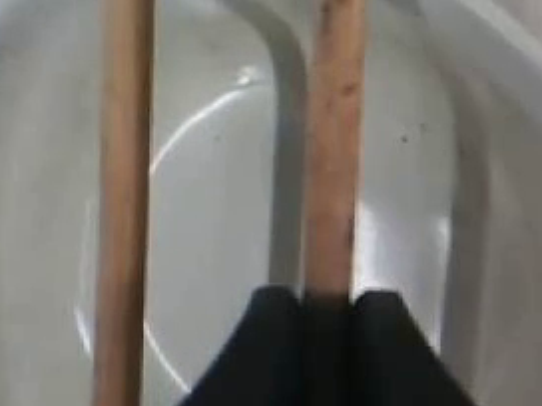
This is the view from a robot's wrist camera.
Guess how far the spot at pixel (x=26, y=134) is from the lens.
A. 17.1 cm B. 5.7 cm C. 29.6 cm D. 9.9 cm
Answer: A
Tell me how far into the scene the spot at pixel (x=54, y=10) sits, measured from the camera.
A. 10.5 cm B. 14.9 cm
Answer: B
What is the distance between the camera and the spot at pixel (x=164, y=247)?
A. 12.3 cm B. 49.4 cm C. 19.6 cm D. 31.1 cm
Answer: C
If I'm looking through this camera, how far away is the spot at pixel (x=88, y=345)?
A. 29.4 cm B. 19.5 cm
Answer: B
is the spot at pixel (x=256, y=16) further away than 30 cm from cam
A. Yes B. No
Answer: B
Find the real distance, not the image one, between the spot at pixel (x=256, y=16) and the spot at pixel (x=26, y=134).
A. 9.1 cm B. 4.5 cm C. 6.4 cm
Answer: B
